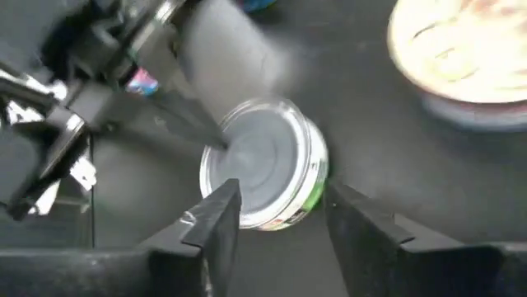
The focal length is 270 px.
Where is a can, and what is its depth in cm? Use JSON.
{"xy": [295, 192], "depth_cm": 15.0}
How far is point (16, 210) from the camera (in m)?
0.146
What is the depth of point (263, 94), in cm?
23.9
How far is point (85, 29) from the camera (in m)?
0.138
